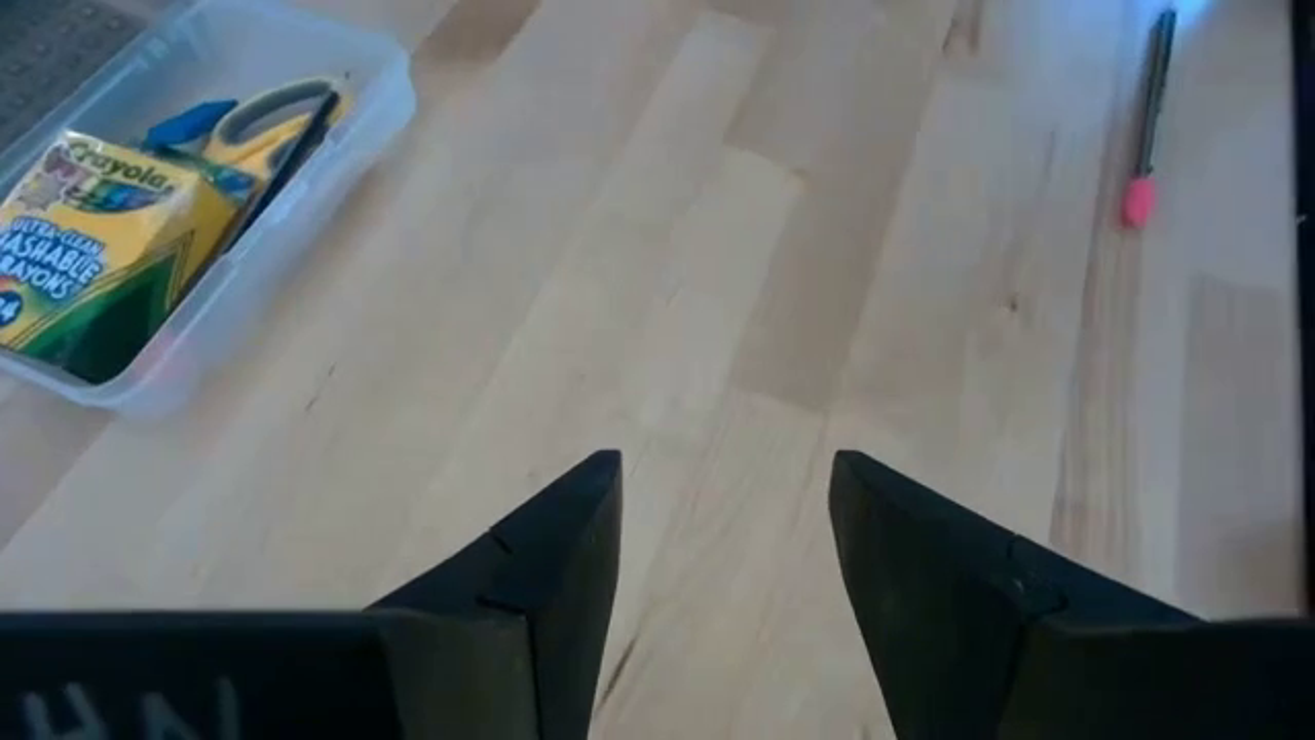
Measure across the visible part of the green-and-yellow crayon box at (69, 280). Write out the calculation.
Actual size ≈ 9.7 cm
Edge pixels: (17, 350), (160, 160)
Size in the image = √((160 - 17)² + (350 - 160)²) = 238 px
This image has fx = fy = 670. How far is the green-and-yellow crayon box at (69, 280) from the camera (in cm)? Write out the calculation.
Depth = focal length × actual size / size in the image = 670 × 9.7 / 238 = 27.3 cm
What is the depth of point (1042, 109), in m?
0.368
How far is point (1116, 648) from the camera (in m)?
0.049
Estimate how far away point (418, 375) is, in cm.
29.3
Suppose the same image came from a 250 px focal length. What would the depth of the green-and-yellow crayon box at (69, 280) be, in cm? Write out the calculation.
Depth = focal length × actual size / size in the image = 250 × 9.7 / 238 = 10.2 cm
